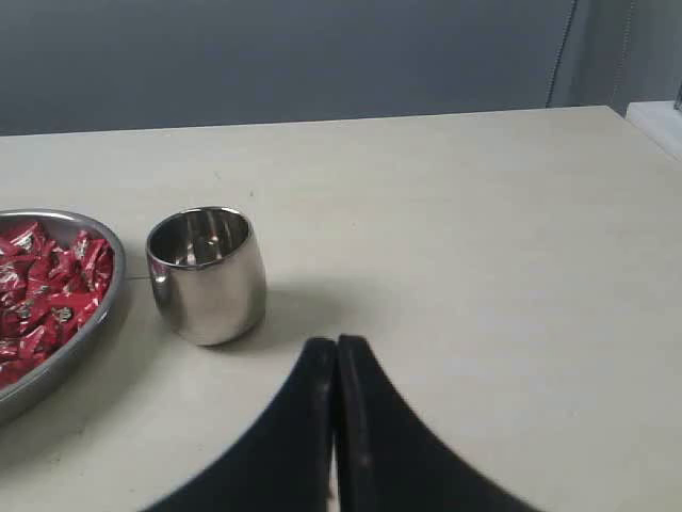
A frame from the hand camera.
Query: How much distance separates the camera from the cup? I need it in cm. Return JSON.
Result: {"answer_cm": 31.6}
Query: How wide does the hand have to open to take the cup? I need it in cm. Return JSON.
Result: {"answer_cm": 7.0}
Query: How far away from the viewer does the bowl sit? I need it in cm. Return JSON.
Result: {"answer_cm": 31.9}
